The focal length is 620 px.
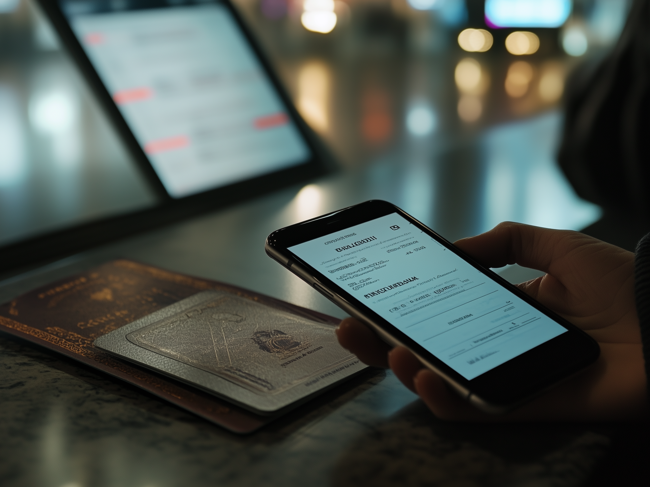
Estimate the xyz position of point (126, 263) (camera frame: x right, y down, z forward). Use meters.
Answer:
(-0.18, 0.02, 0.58)

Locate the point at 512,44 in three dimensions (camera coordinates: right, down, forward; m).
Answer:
(1.08, -1.15, 3.59)

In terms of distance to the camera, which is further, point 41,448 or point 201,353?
point 201,353

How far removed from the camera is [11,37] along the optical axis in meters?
4.33

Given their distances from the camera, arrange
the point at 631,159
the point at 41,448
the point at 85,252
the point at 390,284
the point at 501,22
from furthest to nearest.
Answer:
the point at 501,22, the point at 631,159, the point at 85,252, the point at 390,284, the point at 41,448

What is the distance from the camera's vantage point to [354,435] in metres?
0.34

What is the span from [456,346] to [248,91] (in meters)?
0.71

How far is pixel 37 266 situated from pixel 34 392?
1.06ft

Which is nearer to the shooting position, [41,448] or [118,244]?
[41,448]

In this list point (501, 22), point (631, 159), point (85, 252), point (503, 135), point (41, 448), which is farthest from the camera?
point (501, 22)

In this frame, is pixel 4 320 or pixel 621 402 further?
pixel 4 320

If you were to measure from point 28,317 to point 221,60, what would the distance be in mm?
596

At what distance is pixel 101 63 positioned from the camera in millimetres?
826

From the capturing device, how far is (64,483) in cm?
31

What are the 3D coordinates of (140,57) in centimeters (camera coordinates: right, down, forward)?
(-26, -26, 87)

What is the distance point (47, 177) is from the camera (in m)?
1.24

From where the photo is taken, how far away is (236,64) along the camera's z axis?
0.97 metres

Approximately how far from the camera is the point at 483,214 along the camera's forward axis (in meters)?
0.80

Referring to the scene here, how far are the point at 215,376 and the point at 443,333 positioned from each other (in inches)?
5.4

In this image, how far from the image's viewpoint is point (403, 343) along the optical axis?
0.35 m

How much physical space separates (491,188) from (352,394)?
60cm

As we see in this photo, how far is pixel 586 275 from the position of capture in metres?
0.44

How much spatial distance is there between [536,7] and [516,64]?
0.34m
